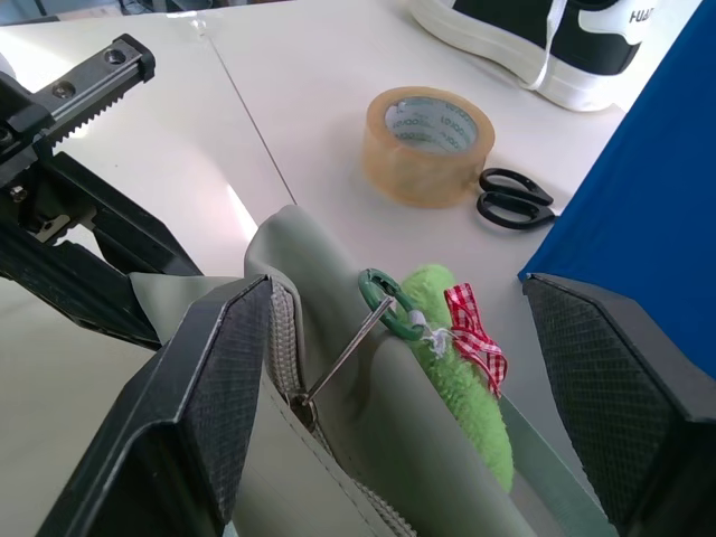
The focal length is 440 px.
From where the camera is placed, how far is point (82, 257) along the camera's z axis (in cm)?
12.0

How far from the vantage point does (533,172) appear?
38.2 centimetres

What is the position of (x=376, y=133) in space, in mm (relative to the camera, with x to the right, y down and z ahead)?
(17, -100, 328)

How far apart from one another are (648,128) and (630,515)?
190 millimetres

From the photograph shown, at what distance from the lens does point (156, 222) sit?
0.469ft

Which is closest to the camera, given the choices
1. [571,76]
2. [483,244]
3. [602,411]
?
[602,411]

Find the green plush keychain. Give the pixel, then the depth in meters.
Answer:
(453, 358), 0.129 meters

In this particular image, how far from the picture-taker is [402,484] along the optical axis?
104 mm

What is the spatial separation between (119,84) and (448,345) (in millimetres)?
132

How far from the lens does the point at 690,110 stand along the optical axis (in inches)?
7.11

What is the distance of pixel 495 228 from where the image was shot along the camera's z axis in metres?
0.339

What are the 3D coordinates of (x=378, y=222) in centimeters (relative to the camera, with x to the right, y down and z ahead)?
(1.8, -3.4, 33.0)

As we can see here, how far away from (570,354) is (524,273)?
23.4cm

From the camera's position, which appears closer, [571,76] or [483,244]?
[483,244]

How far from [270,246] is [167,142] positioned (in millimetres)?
264

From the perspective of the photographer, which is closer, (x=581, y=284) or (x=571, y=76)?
(x=581, y=284)

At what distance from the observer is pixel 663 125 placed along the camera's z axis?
0.628 ft

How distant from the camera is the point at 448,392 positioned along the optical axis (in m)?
0.124
